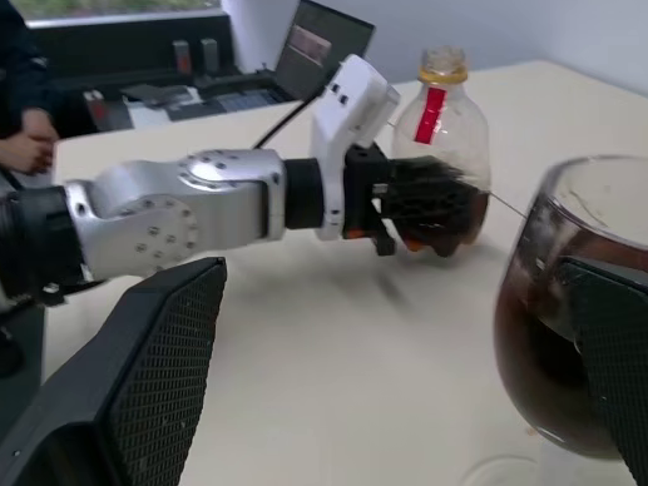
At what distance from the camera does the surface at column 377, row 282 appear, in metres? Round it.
0.37 metres
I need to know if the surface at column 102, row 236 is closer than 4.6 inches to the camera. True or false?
false
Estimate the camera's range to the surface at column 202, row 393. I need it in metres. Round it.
0.09 metres
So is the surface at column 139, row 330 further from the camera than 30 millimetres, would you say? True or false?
true
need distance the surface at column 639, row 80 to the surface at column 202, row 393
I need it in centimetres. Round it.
84 centimetres
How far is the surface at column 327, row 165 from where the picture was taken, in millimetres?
317 millimetres
